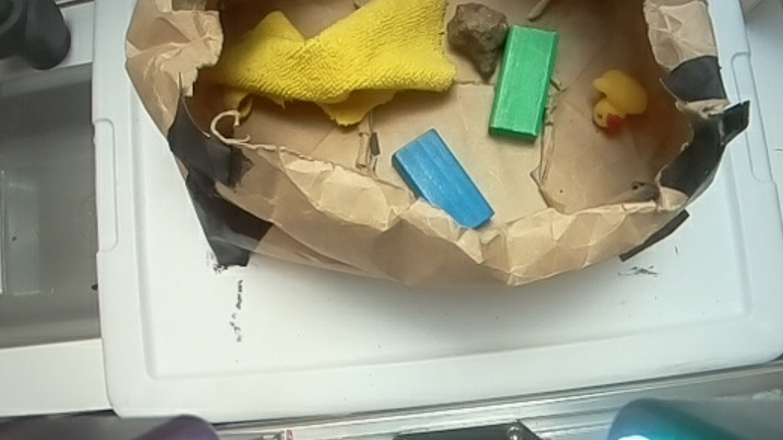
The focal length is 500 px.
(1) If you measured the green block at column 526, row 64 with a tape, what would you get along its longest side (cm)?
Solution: 6.1
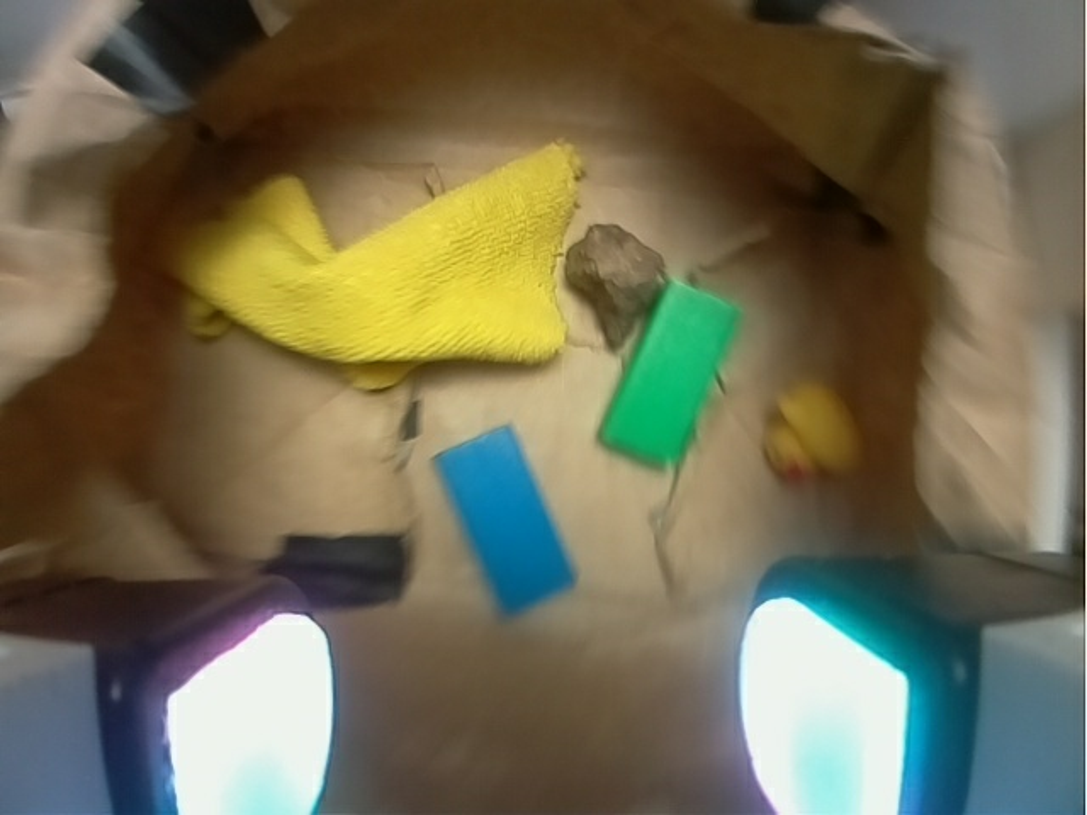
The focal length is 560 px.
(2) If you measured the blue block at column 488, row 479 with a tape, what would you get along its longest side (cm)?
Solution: 6.0
